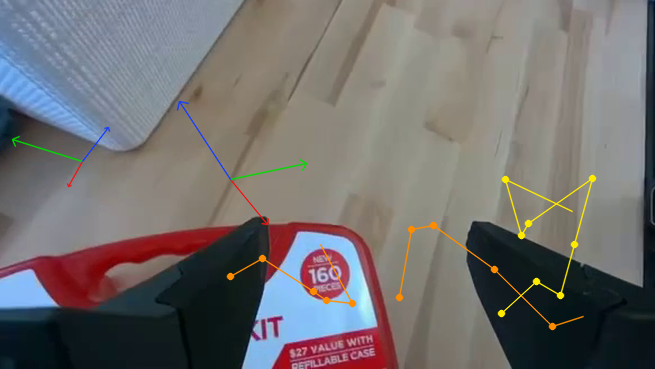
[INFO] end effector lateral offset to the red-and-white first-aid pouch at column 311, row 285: 2.5 centimeters left.
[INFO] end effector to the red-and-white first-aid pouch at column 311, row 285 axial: 9.2 centimeters.
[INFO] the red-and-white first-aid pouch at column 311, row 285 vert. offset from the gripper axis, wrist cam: 8.9 centimeters down.
